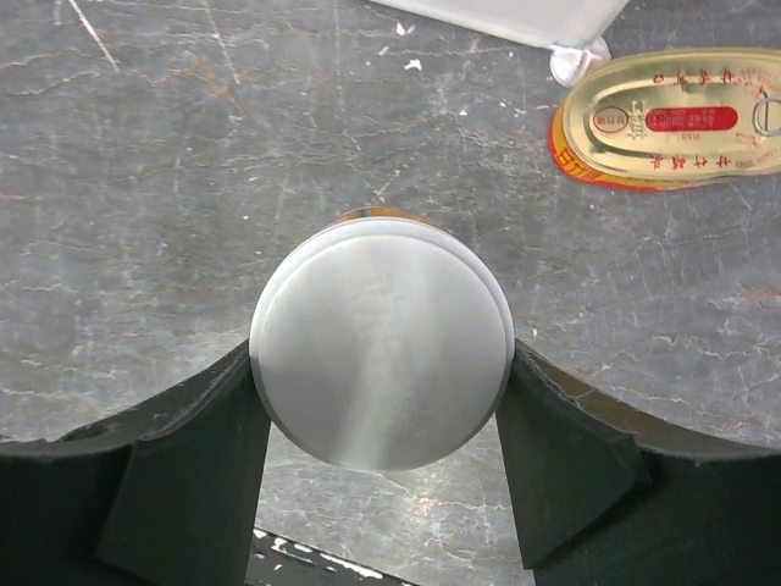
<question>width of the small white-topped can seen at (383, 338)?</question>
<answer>The small white-topped can seen at (383, 338): about 6.5 centimetres.</answer>
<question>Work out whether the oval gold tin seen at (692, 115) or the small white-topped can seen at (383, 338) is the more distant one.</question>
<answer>The more distant is the oval gold tin.</answer>
